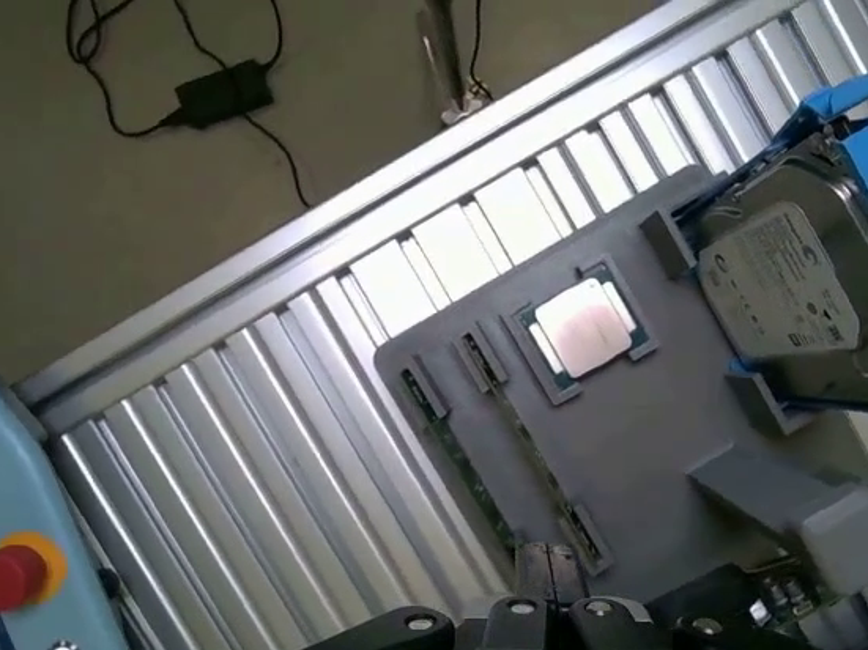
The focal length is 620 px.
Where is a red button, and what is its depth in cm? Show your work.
Location: (18, 565)
Endpoints: (19, 546), (19, 606)
Size in the image = 606 - 546 = 60 px
Real size ~ 2.8 cm
Distance = focal length * real size / size in the image = 620 * 2.8 / 60 = 28.9 cm
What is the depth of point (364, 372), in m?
0.344
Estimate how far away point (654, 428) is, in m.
0.335
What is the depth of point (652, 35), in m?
0.335
